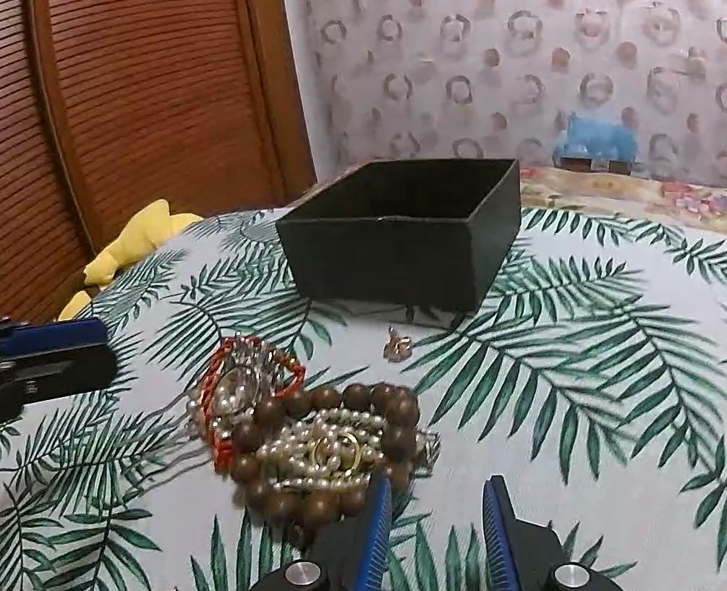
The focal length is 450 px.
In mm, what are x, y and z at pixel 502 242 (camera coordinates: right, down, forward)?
(89, -36, 281)

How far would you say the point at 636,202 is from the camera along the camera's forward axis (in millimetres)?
1071

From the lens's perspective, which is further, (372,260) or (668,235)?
(668,235)

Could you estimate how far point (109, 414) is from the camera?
25.0 cm

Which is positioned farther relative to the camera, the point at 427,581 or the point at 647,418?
the point at 647,418

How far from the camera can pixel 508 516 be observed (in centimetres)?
9.2

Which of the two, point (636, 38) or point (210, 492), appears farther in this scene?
point (636, 38)

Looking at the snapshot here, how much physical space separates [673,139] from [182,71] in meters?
1.924

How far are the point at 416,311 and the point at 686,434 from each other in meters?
0.164

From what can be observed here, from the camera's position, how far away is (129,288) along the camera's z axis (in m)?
0.433

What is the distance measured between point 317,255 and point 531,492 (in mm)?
189

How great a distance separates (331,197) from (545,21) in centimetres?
193.3

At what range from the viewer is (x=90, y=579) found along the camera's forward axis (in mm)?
147

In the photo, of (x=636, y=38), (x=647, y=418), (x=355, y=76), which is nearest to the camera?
(x=647, y=418)

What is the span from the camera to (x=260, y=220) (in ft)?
1.617

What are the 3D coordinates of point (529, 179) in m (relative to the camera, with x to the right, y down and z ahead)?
(0.504, -0.384, 1.307)

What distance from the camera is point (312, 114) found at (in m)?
2.413

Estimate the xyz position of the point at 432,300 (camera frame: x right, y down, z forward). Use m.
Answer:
(0.040, 0.003, 0.257)

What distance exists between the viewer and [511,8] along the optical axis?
1.660m

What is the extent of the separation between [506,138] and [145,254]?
70.07 inches

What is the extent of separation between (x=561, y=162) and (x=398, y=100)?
879 mm

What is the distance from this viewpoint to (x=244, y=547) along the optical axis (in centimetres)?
15.1

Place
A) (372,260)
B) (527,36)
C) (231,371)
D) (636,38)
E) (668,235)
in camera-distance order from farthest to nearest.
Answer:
(527,36)
(636,38)
(668,235)
(372,260)
(231,371)
